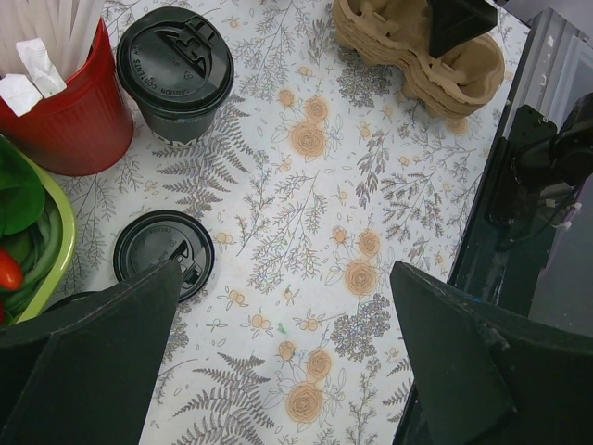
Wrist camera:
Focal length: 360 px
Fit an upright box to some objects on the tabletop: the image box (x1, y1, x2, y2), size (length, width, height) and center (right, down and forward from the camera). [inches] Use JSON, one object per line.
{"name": "black disposable coffee cup", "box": [117, 7, 234, 147], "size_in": [3.3, 3.2, 4.8], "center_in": [-4.3, -4.5, 13.0]}

